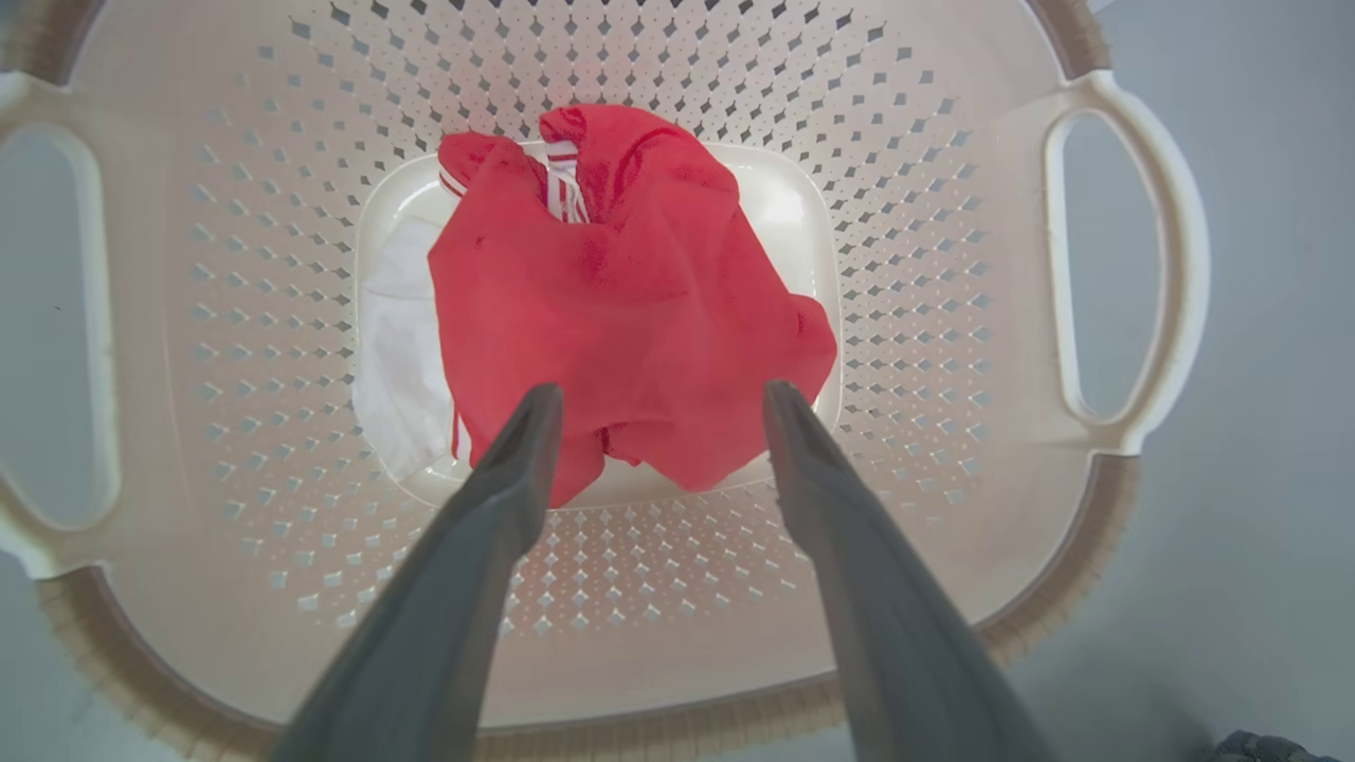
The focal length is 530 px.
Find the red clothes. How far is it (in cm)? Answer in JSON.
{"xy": [624, 307], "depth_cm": 18.9}
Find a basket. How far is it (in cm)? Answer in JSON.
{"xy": [911, 212], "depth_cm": 23.8}
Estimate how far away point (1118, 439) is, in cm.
15.8
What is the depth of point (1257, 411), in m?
0.357
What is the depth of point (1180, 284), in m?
0.142
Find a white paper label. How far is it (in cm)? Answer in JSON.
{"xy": [393, 350], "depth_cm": 27.9}
